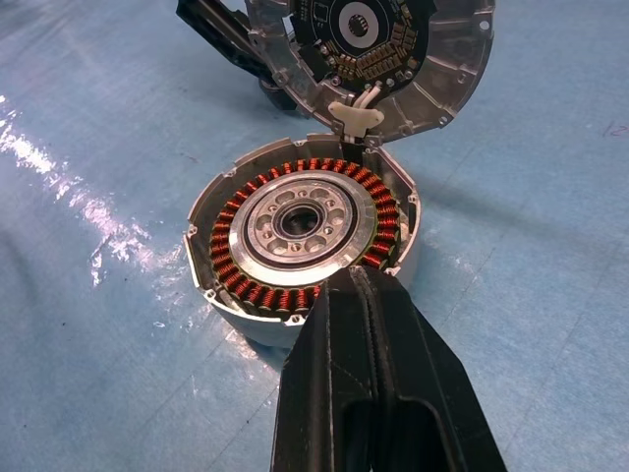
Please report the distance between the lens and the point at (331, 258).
0.148 m

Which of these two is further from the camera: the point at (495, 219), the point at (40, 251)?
the point at (40, 251)

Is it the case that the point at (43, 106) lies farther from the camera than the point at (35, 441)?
yes

